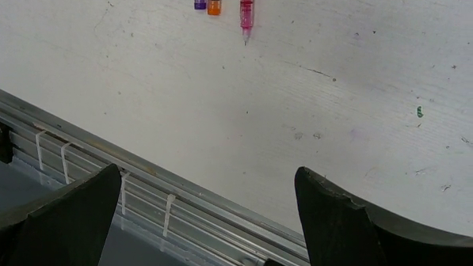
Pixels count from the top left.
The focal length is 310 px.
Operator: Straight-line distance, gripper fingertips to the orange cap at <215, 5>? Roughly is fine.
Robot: Around 0.15 meters to the orange cap at <215, 5>.
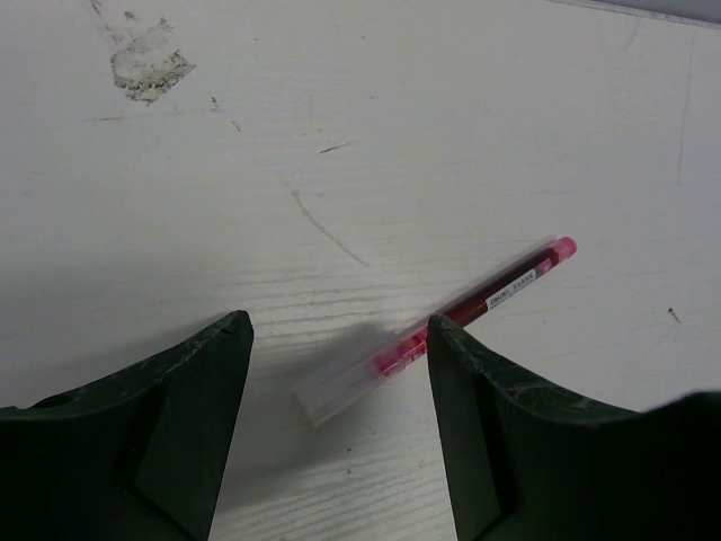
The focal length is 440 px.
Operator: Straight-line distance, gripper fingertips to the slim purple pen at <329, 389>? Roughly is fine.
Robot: Around 0.03 meters to the slim purple pen at <329, 389>.
